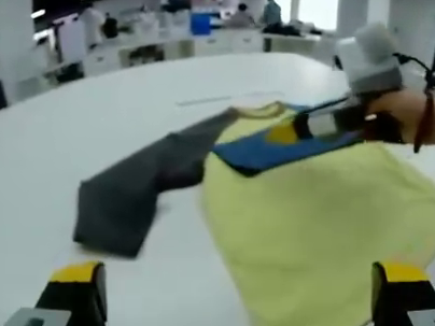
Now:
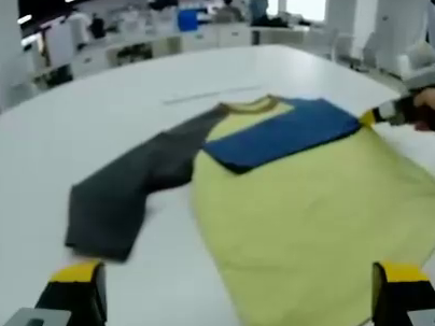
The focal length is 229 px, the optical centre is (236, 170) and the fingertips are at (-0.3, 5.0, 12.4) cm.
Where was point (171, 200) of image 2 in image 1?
[181, 200]
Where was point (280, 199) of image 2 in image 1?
[287, 202]
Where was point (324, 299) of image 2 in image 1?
[329, 298]
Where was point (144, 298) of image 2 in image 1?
[153, 294]
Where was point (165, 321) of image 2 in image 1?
[173, 316]
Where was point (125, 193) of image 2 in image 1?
[135, 191]
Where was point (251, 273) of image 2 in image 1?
[259, 272]
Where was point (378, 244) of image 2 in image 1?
[379, 249]
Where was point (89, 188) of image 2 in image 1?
[99, 186]
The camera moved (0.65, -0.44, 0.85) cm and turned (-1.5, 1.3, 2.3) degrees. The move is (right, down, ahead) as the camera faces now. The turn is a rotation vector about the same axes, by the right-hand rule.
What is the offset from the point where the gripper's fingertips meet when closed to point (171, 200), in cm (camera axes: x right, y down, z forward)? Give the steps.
Same point in image 1: (181, 200)
Lens distortion: small
Without the rotation = (181, 200) rotated by (1.5, -1.3, -2.3) degrees = (177, 196)
Parallax in x = 177 - 171 = 6 px, too small to triangulate
Estimated depth ≈ 27.3 cm
Right of the camera ≈ -8.1 cm
Down from the camera ≈ 3.7 cm
From the fingertips = (right, down, depth) - fingertips = (-8.1, 3.7, 27.3) - (-0.3, 5.0, 12.4) = (-7.8, -1.3, 14.9) cm
If I closed now, would that point be between the fingertips? no
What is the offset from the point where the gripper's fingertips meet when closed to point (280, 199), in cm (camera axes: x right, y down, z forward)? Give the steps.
Same point in image 1: (287, 202)
Lens distortion: small
Without the rotation = (287, 202) rotated by (1.5, -1.3, -2.3) degrees = (283, 194)
Parallax in y = 194 - 199 = -5 px, too small to triangulate
Estimated depth ≈ 26.9 cm
Right of the camera = (x - centre x) · depth / focal length = (280 - 236) · 26.9 / 229 = 5.2 cm
Down from the camera = (y - centre y) · depth / focal length = (199 - 170) · 26.9 / 229 = 3.4 cm
From the fingertips = (right, down, depth) - fingertips = (5.2, 3.4, 26.9) - (-0.3, 5.0, 12.4) = (5.5, -1.6, 14.5) cm
If I closed now, would that point be between the fingertips? no
